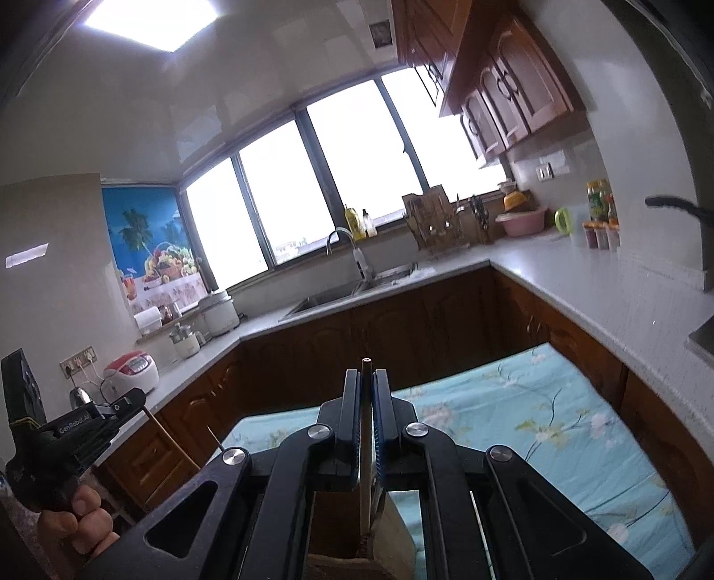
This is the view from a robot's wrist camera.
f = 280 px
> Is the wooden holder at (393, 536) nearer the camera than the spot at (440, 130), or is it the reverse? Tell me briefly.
Pretty sure it's the wooden holder at (393, 536).
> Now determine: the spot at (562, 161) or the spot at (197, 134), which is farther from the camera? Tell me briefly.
It's the spot at (197, 134).
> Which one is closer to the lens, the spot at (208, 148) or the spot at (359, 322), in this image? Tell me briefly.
The spot at (359, 322) is in front.
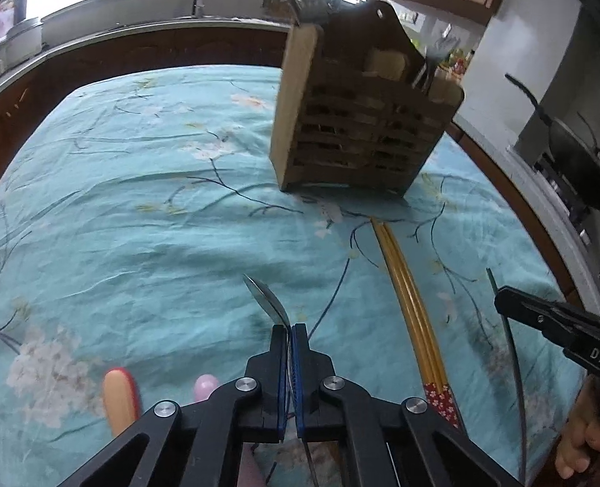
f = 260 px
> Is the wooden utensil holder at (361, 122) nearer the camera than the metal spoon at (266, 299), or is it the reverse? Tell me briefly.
Pretty sure it's the metal spoon.
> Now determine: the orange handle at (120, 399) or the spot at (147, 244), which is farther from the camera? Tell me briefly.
It's the spot at (147, 244).
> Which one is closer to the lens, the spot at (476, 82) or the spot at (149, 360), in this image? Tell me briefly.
The spot at (149, 360) is in front.
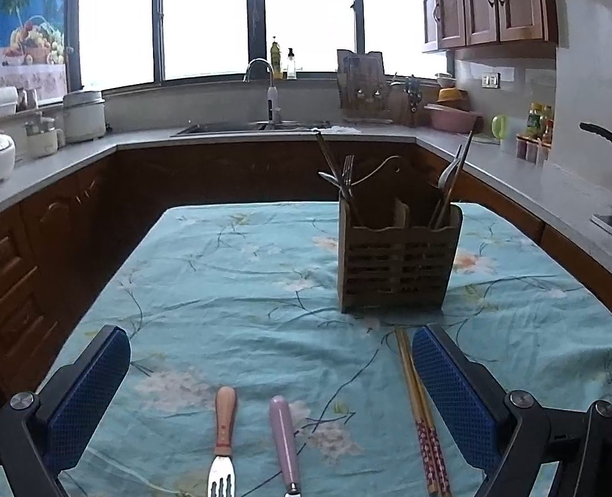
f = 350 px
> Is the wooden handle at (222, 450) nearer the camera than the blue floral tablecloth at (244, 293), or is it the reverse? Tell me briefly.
Pretty sure it's the wooden handle.
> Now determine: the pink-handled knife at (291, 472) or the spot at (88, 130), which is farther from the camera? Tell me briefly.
It's the spot at (88, 130).
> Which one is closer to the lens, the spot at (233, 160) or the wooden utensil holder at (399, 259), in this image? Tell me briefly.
The wooden utensil holder at (399, 259) is in front.
